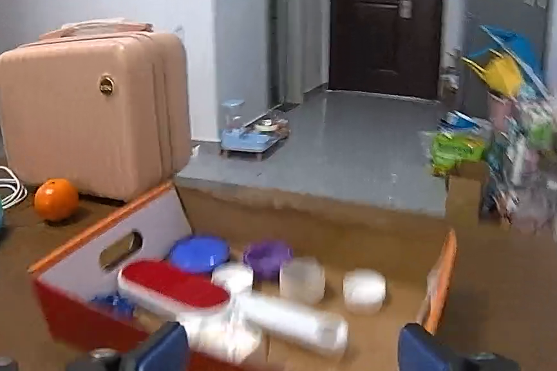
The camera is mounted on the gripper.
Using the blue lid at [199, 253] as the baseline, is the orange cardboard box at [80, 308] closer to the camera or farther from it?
Closer
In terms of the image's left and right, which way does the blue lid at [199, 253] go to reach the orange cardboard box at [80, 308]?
Left
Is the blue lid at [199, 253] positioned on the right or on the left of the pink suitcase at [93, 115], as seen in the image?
Right
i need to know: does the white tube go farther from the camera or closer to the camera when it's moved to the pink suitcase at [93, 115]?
Farther
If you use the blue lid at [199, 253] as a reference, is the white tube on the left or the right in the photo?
Right
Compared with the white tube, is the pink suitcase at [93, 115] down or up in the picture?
Up
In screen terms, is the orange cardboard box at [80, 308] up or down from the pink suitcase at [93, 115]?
Down
